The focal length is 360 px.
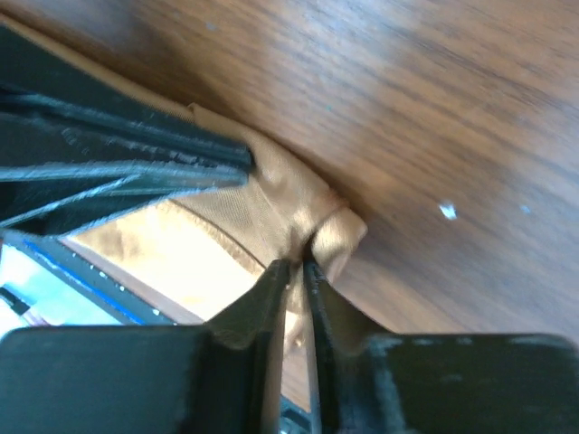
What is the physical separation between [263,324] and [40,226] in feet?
0.330

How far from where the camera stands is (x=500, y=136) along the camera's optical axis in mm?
91

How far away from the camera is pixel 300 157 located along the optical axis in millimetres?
128

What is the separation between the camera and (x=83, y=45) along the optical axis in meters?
0.143

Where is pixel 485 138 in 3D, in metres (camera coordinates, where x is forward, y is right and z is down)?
(0.093, 0.050, -0.022)

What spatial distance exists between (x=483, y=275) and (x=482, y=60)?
7.4cm

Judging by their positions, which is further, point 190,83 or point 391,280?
point 391,280

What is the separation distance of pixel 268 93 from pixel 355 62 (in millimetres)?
32

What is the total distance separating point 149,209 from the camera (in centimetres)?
19.4

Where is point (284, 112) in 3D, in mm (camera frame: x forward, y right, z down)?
(119, -4, -37)

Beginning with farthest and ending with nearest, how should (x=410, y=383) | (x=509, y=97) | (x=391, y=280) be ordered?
(x=391, y=280) → (x=509, y=97) → (x=410, y=383)

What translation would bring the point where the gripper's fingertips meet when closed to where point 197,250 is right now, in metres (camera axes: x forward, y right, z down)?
(0.048, -0.054, -0.003)

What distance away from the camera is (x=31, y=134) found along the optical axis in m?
0.084

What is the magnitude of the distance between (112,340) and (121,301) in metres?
0.398

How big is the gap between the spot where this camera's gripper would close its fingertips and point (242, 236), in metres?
0.033

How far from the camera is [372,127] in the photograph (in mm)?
107

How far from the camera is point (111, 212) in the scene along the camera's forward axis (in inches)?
5.21

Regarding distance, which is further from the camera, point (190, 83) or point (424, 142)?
point (190, 83)

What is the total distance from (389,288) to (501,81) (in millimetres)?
95

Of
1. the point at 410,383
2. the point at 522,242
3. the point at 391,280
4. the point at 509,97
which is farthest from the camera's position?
the point at 391,280

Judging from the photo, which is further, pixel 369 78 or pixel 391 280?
pixel 391 280

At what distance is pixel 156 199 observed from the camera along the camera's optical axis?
13.3 centimetres

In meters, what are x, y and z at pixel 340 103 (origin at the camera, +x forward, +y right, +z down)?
(0.107, 0.013, -0.036)

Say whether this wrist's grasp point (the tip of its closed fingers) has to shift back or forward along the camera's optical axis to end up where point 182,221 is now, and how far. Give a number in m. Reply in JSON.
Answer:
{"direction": "forward", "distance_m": 0.037}

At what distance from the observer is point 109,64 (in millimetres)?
144

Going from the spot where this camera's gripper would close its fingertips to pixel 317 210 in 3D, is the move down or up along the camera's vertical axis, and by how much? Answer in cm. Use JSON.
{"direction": "up", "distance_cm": 2.2}

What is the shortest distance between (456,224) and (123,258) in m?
0.215
